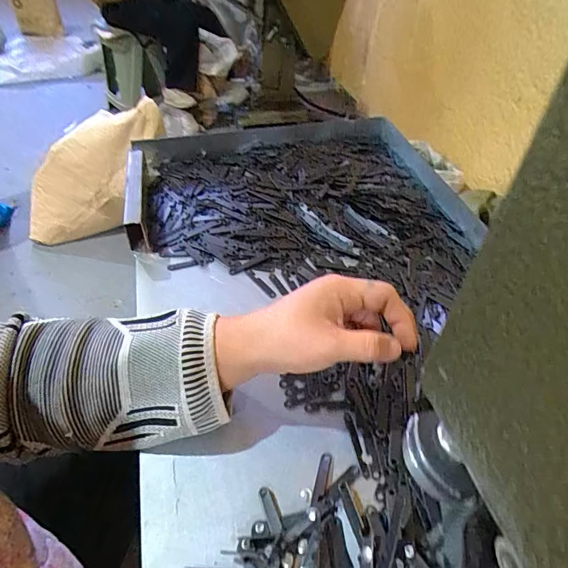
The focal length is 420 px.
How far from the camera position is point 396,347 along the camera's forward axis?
0.300 meters

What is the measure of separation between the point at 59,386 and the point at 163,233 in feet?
0.796

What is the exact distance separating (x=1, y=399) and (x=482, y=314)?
337mm

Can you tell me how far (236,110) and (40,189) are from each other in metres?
1.213

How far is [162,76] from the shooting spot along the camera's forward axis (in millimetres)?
2389

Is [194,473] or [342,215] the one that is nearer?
[194,473]

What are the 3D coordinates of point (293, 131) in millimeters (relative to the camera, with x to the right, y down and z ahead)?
(16, -243, 673)

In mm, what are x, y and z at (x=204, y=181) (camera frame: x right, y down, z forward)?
(-111, -143, 588)

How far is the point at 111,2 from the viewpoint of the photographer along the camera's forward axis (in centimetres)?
222.2

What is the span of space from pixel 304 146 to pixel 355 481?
49.2 centimetres

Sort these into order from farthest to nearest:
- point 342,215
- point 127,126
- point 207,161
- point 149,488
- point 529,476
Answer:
point 127,126, point 207,161, point 342,215, point 149,488, point 529,476

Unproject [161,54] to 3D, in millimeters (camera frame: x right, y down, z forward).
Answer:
(-670, -1260, 2308)

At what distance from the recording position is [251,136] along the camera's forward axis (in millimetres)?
664

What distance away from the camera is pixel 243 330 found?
30.3cm

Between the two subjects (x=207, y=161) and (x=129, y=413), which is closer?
(x=129, y=413)

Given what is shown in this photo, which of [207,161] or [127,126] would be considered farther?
[127,126]

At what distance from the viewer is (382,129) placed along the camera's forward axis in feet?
2.152

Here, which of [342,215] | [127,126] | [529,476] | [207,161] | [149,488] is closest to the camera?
[529,476]

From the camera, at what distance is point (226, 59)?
7.414ft

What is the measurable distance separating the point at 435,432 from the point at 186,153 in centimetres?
58.9

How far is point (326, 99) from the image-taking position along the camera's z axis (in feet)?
8.232

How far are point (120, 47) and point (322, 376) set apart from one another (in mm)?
2442

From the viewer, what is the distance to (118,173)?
5.099 ft
